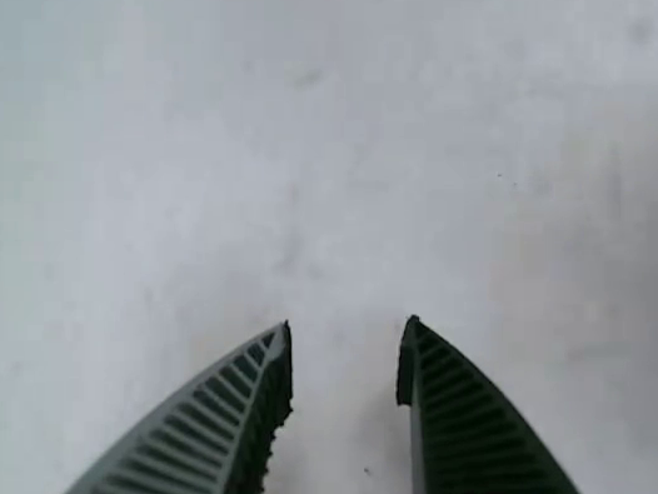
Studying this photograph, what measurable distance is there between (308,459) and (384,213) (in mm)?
67

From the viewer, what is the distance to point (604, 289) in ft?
0.408

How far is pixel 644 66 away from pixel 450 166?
4.9 cm

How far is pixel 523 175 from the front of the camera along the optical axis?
13.9cm

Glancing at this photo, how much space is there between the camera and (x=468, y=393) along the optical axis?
0.100m

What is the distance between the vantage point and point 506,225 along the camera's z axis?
5.41 inches

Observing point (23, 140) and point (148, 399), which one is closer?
point (148, 399)

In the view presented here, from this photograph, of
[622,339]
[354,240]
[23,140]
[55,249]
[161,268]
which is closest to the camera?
[622,339]

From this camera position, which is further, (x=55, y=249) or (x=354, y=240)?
(x=55, y=249)

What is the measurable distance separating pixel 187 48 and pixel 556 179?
5.54 inches

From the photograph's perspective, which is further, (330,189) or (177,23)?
(177,23)

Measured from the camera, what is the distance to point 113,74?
0.224 metres

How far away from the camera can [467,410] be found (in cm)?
9.6

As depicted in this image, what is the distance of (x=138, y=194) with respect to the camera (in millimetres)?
200

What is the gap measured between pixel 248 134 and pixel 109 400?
96 mm

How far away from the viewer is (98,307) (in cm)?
19.4

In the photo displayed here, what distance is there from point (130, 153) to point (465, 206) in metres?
0.128

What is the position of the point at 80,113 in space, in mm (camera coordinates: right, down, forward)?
(-100, -54, 227)

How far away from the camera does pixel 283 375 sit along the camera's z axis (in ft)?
0.383

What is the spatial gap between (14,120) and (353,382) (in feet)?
0.652

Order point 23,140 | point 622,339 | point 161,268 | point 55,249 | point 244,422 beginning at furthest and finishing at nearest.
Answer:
1. point 23,140
2. point 55,249
3. point 161,268
4. point 622,339
5. point 244,422

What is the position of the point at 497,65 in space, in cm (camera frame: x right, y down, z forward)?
(4.4, -4.8, 14.9)

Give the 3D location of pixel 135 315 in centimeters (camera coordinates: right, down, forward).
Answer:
(-6.3, 2.3, 18.5)
